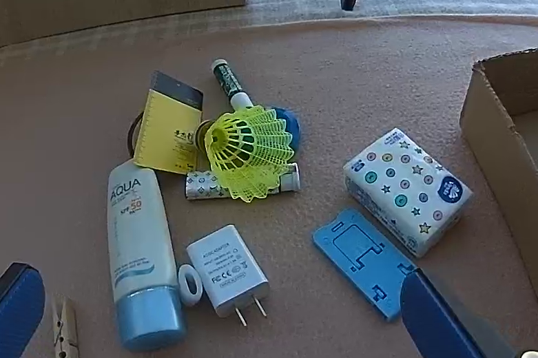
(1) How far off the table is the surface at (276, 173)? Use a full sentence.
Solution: Relative to the table, the height of the surface at (276, 173) is 1.6 cm.
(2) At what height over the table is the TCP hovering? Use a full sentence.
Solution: The tool tip's height over the table is 13.5 cm.
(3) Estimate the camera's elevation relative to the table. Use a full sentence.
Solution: The lens's height over the table is 25.6 cm.
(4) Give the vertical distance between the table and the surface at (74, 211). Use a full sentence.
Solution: Measured up from the table, the surface at (74, 211) is at 0.0 cm.
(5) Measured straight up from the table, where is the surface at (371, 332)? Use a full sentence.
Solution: Measured up from the table, the surface at (371, 332) is at 0.0 cm.
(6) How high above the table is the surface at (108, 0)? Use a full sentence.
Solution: The surface at (108, 0) is 3.0 cm above the table.
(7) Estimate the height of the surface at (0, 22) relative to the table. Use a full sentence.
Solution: The surface at (0, 22) is 3.7 cm above the table.
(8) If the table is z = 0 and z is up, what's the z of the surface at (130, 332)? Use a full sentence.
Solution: The surface at (130, 332) is 2.5 cm above the table.
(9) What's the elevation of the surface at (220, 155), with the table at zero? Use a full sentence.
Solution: Measured up from the table, the surface at (220, 155) is at 3.1 cm.
